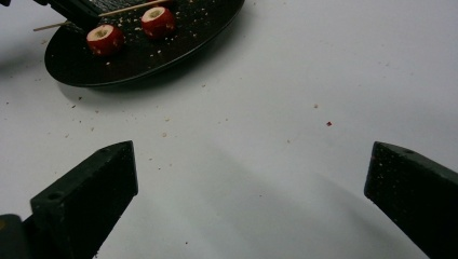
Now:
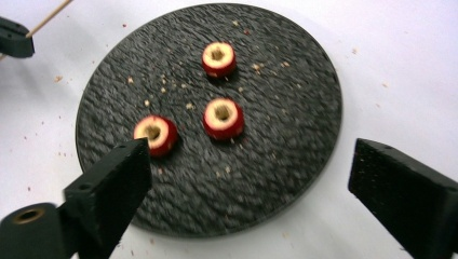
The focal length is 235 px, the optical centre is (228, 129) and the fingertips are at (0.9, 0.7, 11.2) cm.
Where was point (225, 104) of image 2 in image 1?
[157, 9]
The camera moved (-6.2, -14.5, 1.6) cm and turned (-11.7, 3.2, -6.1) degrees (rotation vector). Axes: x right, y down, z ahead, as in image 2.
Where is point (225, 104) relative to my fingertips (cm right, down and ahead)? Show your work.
Match in image 1: (157, 9)
Lens distortion: small
Without the rotation = (157, 9) rotated by (11.7, -3.2, 6.1) degrees = (149, -72)
Shift in y = -72 - 104 = -176 px
Pixels from centre = -72 - 129 = -201 px
Depth = (focal length · move down - pixels from centre · move ahead) / shift = (235 · (-14.5) - (-201) · 1.6) / (-176) = (-3407.5 - (-321.6)) / (-176) = -3085.9 / (-176) = 17.5 cm
Right of the camera = (x - centre x) · depth / focal length = (225 - 228) · 17.5 / 235 = -0.2 cm
Down from the camera = (y - centre y) · depth / focal length = (104 - 129) · 17.5 / 235 = -1.9 cm
From the fingertips = (right, down, depth) - fingertips = (-0.2, -1.9, 17.5) - (0.9, 0.7, 11.2) = (-1.1, -2.6, 6.3) cm
Would the fingertips close on that exact spot? no
